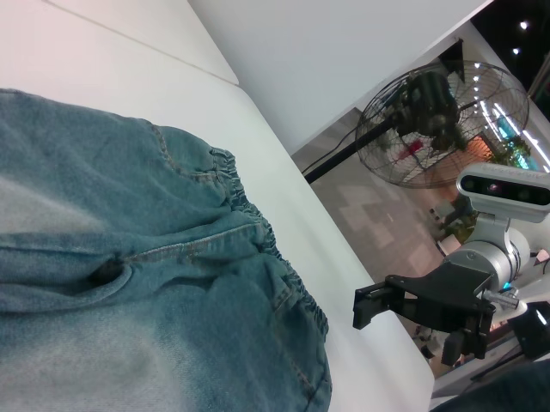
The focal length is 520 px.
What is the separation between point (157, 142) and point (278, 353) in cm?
21.5

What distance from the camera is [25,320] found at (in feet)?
0.834

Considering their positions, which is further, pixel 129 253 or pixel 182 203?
pixel 182 203

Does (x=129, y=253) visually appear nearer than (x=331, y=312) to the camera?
Yes

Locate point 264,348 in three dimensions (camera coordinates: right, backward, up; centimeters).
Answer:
(-0.4, -44.1, -11.8)

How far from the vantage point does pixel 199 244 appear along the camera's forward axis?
0.413 metres

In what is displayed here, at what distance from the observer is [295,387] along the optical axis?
0.442 meters

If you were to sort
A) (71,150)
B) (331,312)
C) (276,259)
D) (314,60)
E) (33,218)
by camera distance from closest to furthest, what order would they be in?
1. (33,218)
2. (71,150)
3. (276,259)
4. (331,312)
5. (314,60)

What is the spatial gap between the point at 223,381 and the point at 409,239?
4.743 meters

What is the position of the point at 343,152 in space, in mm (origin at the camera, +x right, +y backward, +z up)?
(249, -1758, 190)

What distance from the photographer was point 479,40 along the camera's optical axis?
6.509 metres

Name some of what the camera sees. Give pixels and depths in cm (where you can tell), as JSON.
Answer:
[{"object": "waist", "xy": [267, 249], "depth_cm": 53.4}, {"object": "floor fan", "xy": [430, 129]}]

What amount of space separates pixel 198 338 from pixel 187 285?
0.136ft

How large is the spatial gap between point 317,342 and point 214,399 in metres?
0.171

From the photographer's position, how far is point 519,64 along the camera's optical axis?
640.6 cm

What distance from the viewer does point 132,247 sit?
332 mm

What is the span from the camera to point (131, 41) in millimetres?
626

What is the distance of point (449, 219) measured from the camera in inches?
266.36
